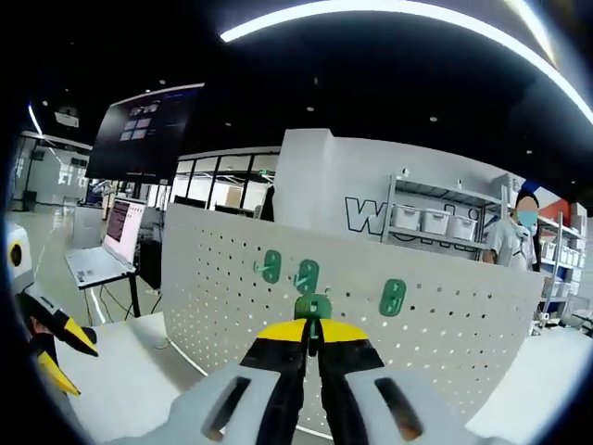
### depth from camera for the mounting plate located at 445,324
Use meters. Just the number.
0.166

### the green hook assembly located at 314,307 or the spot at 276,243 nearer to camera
green hook assembly located at 314,307

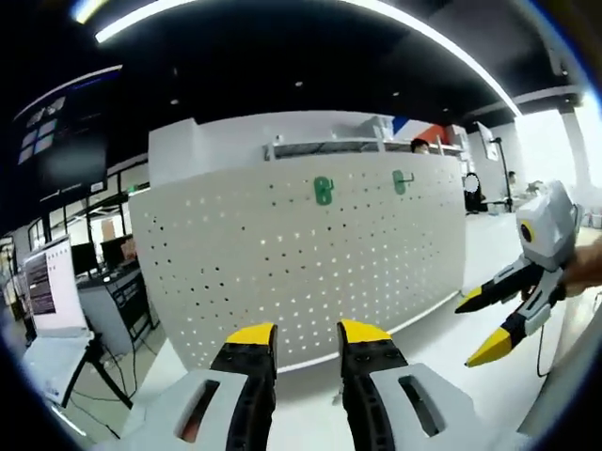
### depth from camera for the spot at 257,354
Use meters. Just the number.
0.071

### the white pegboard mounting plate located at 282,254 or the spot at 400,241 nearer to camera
white pegboard mounting plate located at 282,254

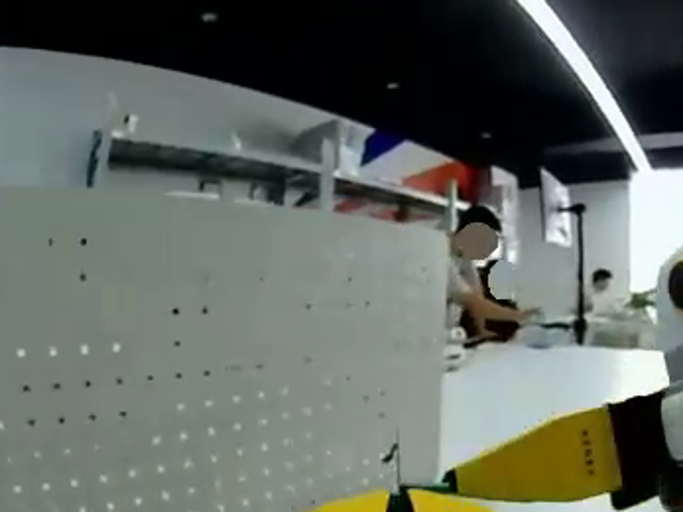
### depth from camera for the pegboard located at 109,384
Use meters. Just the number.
0.271

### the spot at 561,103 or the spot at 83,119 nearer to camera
spot at 83,119

